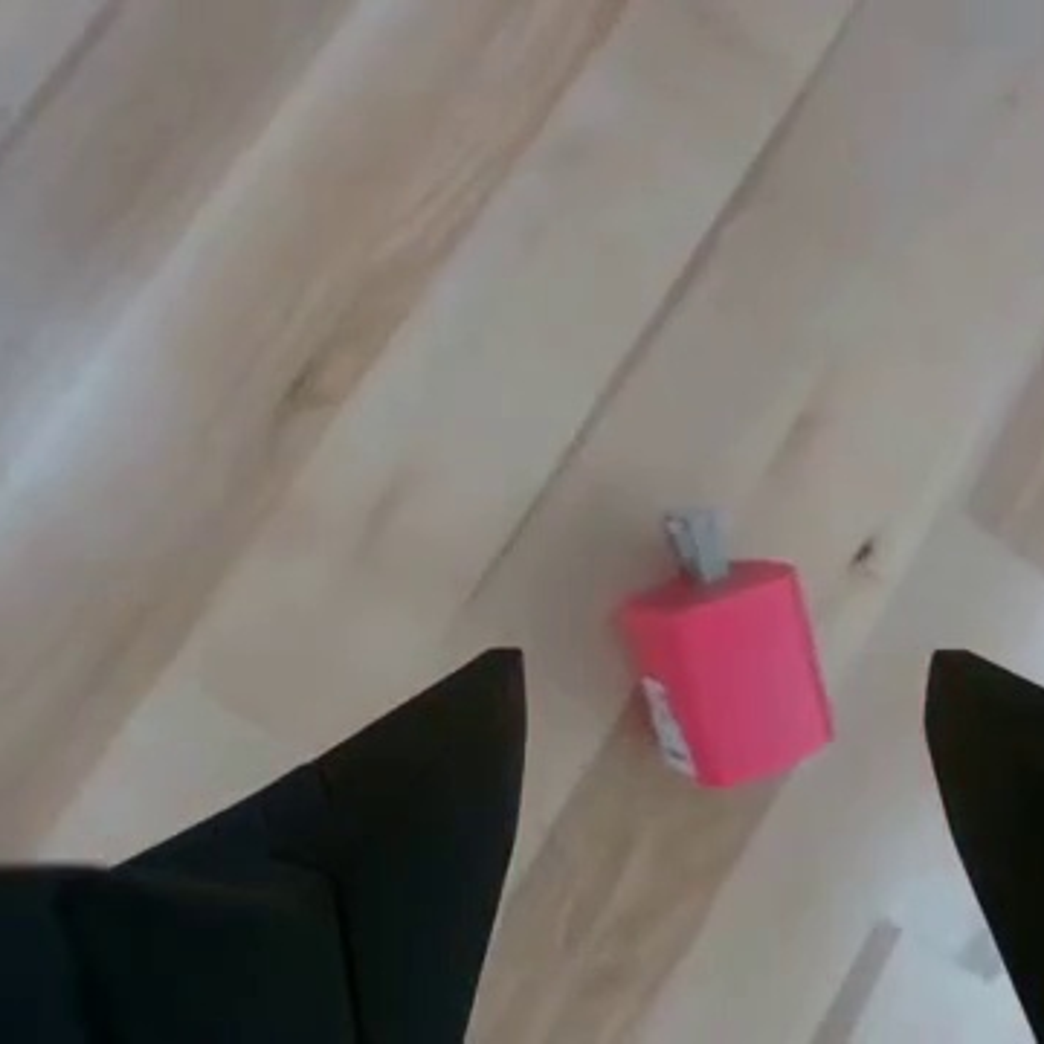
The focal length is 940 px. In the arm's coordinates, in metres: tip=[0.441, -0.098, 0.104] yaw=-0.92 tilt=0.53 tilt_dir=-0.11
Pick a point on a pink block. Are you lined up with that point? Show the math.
Pink block: pixel (726, 668)
Where the gripper would land: (514, 630)
Error right in the image: about 0.035 m
Error up in the image: about -0.007 m
Image right, in the arm's axes = (cos(yaw), sin(yaw)) = (cos(-0.92), sin(-0.92)) = (0.606, -0.796)
Image up, in the arm's axes = (-sin(yaw), cos(yaw)) = (0.796, 0.606)
Move = error right * image right + error up * image up = 0.035 * (0.606, -0.796) + (-0.007) * (0.796, 0.606) = (0.016, -0.032) m
Target = tip + move = (0.441, -0.098) + (0.016, -0.032) = (0.457, -0.130) m
Distance to move = sqrt(0.016^2 + (-0.032)^2) = 0.036 m
Lined up (within 0.02 m)? 0.036 >= 0.02, so no
